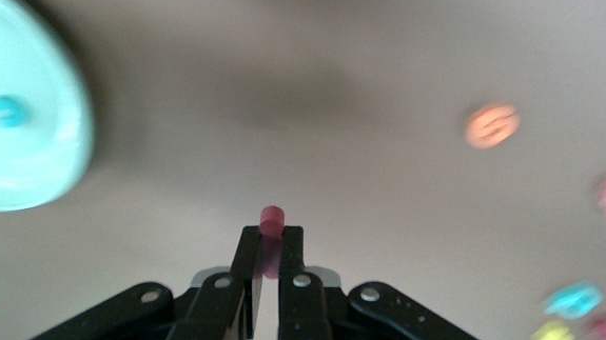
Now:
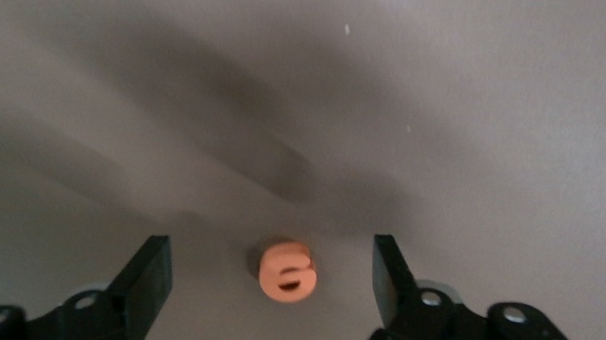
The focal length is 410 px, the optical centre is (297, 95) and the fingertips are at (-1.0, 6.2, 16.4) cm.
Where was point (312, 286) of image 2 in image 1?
[515, 128]
